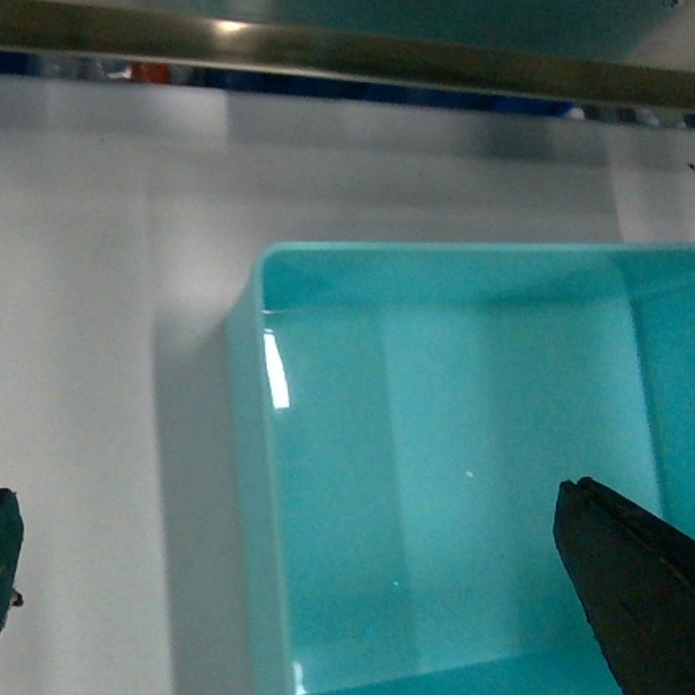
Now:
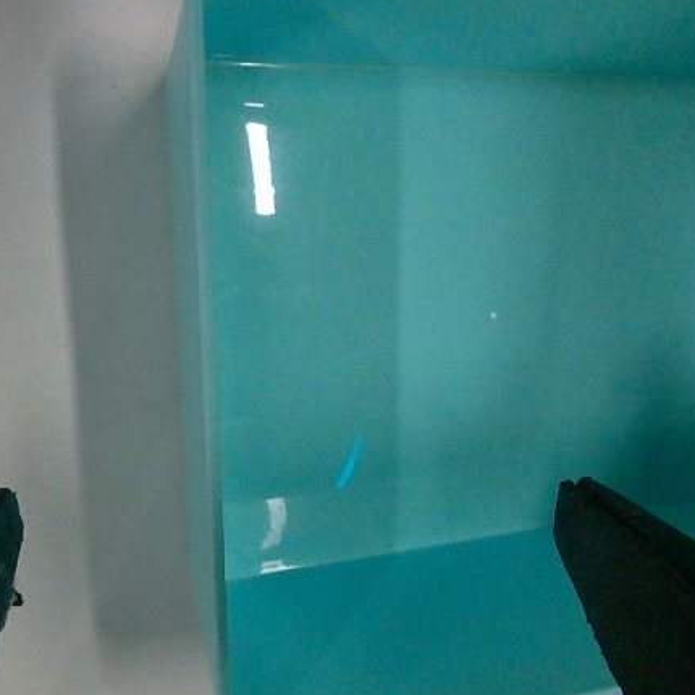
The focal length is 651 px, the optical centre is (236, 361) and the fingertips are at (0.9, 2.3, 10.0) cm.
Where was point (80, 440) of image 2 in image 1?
[167, 581]
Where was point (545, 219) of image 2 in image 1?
[493, 399]
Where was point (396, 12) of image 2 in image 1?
[374, 280]
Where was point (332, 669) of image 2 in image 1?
out of view
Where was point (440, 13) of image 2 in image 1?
[403, 279]
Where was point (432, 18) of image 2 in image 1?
[398, 281]
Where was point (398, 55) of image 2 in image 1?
[377, 300]
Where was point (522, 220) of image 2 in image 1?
[477, 401]
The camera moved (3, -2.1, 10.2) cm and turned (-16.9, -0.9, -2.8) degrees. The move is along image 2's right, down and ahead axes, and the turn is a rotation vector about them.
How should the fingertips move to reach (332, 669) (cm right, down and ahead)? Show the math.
Match in image 1: out of view, so can't triangulate
Depth ≈ 22.9 cm
Right of the camera ≈ 3.4 cm
Down from the camera ≈ 11.0 cm
From the fingertips = (right, down, depth) - fingertips = (3.4, 11.0, 22.9) - (0.9, 2.3, 10.0) = (2.5, 8.7, 12.9) cm
Between the fingers? no
